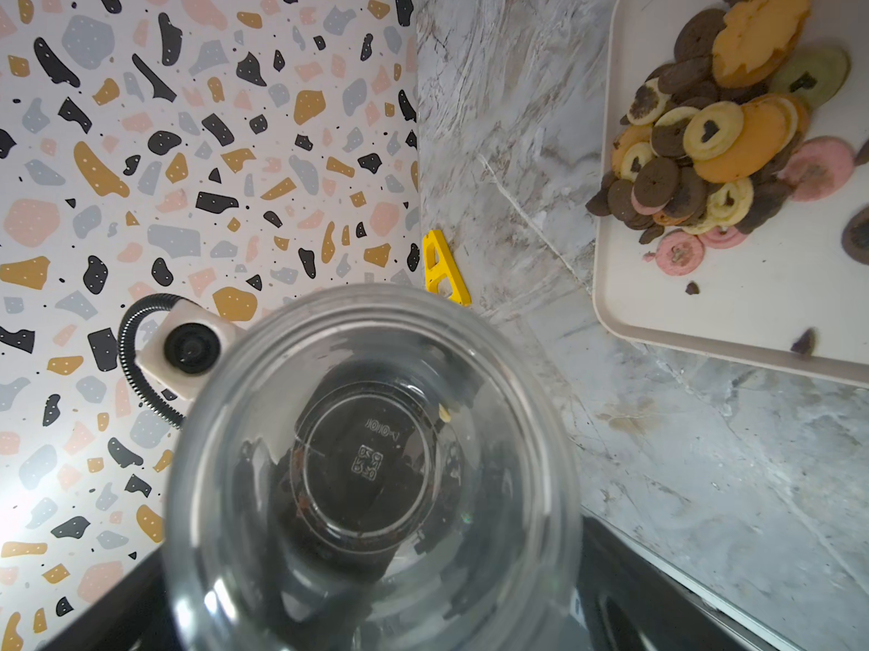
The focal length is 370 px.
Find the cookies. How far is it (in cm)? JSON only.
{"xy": [717, 144], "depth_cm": 22.5}
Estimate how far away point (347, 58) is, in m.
0.616
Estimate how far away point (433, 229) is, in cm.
58.9
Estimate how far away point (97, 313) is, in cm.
52.8
